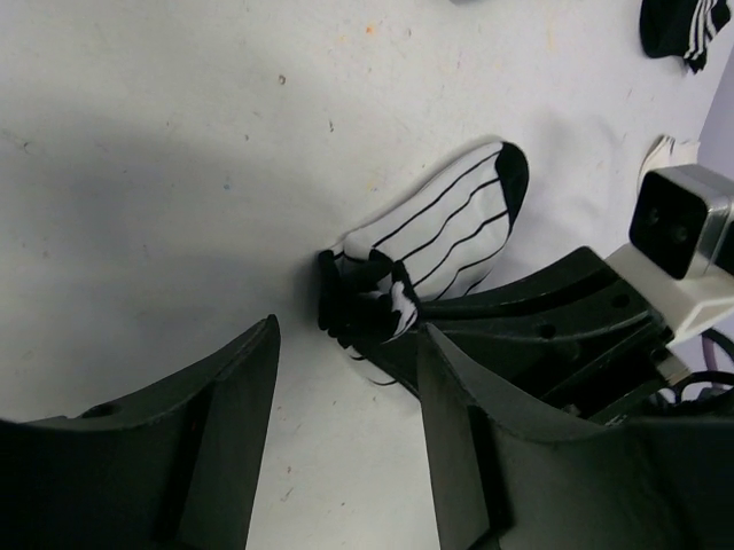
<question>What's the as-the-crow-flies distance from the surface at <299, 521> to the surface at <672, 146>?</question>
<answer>Roughly 50.3 centimetres.</answer>
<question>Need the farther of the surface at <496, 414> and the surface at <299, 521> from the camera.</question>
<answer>The surface at <299, 521>.</answer>
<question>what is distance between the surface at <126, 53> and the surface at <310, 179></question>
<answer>Roughly 7.0 centimetres.</answer>
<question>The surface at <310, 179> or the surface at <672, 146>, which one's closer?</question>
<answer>The surface at <310, 179>.</answer>
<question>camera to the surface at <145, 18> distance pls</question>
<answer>Roughly 11.7 centimetres.</answer>
